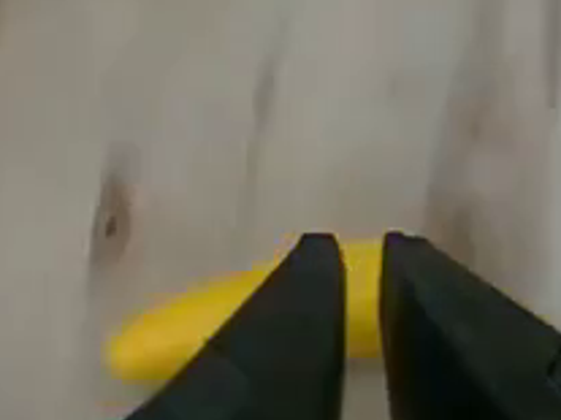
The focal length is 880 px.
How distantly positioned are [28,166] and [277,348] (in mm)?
121

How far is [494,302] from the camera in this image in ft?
0.283

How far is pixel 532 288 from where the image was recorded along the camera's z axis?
15.8 cm

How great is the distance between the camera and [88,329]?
0.176 m

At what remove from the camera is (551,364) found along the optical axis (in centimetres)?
7.3

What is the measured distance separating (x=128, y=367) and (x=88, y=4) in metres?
0.076

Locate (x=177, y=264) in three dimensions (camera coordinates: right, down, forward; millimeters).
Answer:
(-20, 10, 173)

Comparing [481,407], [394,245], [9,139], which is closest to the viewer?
[481,407]

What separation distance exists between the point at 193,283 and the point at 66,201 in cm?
3.2

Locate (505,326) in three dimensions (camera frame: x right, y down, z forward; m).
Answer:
(0.020, 0.010, 0.080)

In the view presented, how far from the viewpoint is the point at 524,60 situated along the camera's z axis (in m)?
0.163

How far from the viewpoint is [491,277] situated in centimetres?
16.0

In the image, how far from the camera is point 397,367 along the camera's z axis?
0.094 m

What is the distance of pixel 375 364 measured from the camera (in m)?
0.163

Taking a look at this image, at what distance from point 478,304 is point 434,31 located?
0.307 feet

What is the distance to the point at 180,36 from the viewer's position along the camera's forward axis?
0.588ft

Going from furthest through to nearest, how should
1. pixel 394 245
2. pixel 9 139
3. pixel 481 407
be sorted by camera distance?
pixel 9 139, pixel 394 245, pixel 481 407

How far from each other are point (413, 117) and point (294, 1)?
0.034 metres

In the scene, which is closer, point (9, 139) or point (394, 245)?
point (394, 245)

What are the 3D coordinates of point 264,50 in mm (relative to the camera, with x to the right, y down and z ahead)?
(-3, -32, 175)
